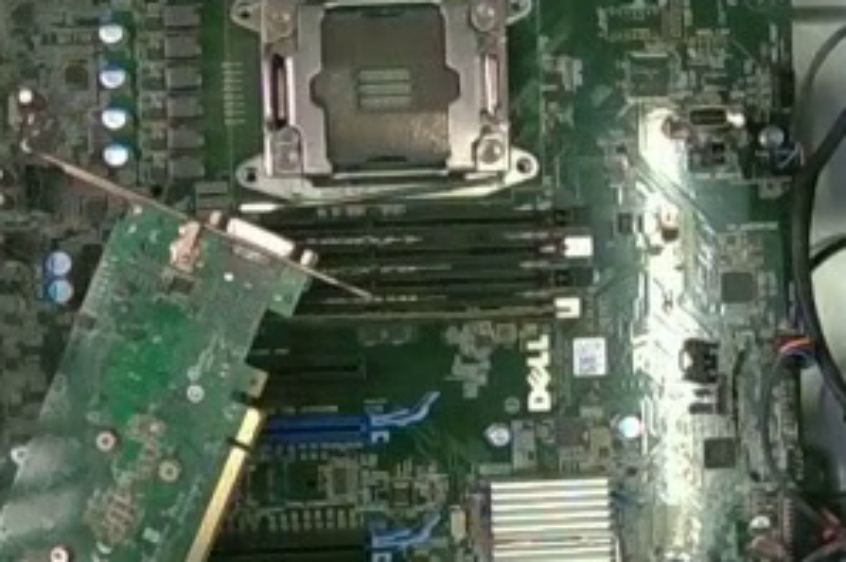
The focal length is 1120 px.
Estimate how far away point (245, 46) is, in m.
0.383
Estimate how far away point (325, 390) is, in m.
0.387
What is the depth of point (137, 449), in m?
0.357
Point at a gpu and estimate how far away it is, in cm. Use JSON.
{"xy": [126, 449], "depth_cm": 35.8}
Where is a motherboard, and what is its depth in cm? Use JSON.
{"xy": [651, 211], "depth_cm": 38.9}
